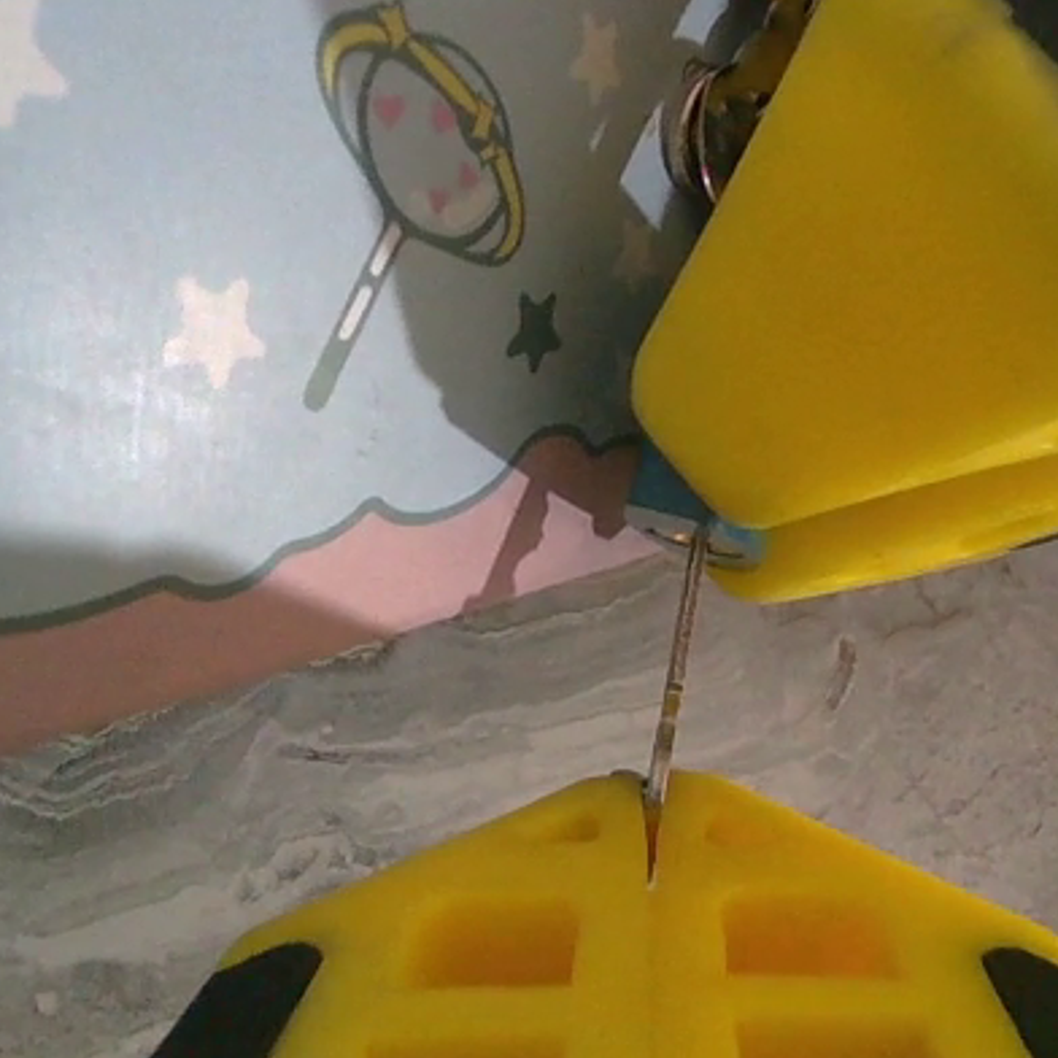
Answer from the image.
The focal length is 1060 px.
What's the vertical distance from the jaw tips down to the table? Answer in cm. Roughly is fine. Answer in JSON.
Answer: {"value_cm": 8}
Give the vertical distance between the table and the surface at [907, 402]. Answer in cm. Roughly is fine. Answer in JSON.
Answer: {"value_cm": 13}
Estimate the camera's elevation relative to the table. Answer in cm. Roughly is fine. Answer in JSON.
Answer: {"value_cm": 16}
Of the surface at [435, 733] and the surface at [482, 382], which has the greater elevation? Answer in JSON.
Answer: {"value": "surface at [482, 382]"}
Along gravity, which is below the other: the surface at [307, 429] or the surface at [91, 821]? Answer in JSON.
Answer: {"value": "surface at [91, 821]"}
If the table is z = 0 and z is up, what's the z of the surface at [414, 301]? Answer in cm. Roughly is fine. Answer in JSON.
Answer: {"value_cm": 12}
